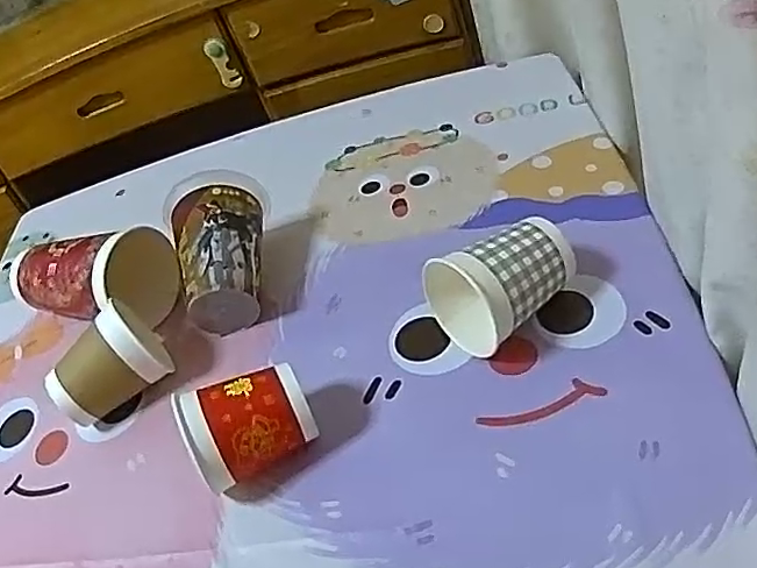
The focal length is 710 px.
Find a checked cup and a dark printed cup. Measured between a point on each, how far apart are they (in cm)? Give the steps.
Checked cup: pixel (494, 288), depth ≈ 53.3 cm
Dark printed cup: pixel (218, 260), depth ≈ 68.7 cm
Gap across the image ≈ 23.2 cm
Depth gap = 68.7 − 53.3 = 15.4 cm
Total distance = √(gap across the image² + depth gap²) = √(23.2² + 15.4²) = 27.8 cm
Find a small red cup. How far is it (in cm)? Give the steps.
Pixel: (249, 424)
Edge pixels: (189, 453), (304, 396)
Apparent size = √((304 − 189)² + (453 − 396)²) = 128 px
Actual size ≈ 10.1 cm
Distance = focal length × actual size ÷ apparent size = 710 × 10.1 ÷ 128 = 56.0 cm
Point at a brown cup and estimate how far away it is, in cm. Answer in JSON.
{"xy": [107, 367], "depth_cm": 67.6}
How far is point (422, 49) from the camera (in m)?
1.336
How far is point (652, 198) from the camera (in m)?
0.592
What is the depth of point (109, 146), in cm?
161.2
